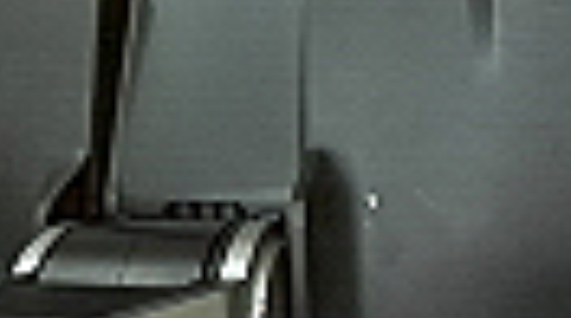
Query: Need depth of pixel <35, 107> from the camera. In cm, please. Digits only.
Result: 51.6
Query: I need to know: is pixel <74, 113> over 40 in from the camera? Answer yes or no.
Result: No
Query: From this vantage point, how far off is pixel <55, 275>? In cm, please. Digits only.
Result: 35.5
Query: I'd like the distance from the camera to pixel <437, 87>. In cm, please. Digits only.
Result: 40.1
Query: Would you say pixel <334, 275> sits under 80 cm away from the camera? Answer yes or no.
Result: Yes
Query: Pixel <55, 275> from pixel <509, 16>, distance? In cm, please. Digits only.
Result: 33.3
